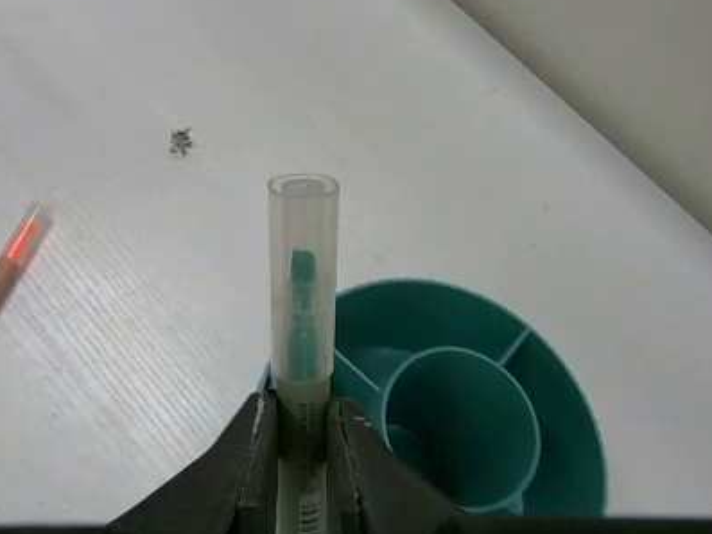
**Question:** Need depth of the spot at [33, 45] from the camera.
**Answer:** 435mm.

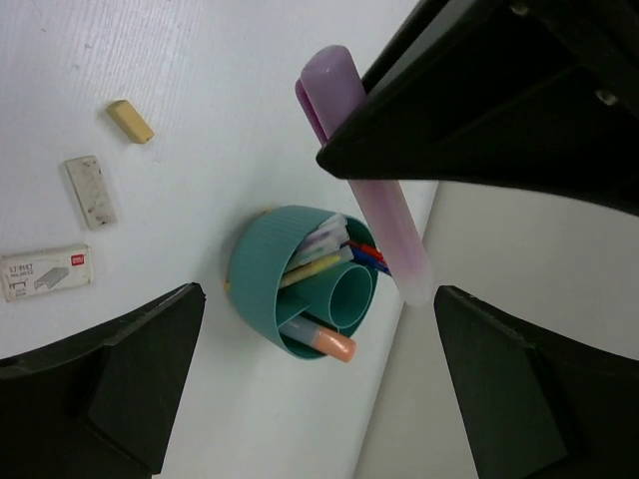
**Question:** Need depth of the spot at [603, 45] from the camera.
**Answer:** 73mm.

